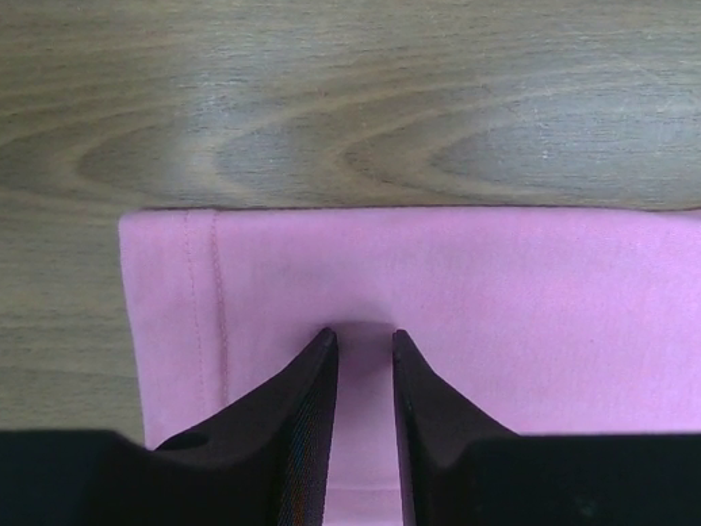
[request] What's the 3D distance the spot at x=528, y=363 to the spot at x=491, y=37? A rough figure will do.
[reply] That's roughly 9 centimeters.
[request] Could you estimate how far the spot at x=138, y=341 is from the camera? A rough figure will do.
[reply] Close to 15 centimeters.
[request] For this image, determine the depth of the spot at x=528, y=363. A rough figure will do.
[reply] About 15 centimeters from the camera.
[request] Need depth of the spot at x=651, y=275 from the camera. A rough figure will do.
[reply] Approximately 15 centimeters.
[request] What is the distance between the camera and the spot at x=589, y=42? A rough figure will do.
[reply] I'd say 14 centimeters.
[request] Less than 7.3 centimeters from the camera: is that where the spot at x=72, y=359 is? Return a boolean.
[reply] false
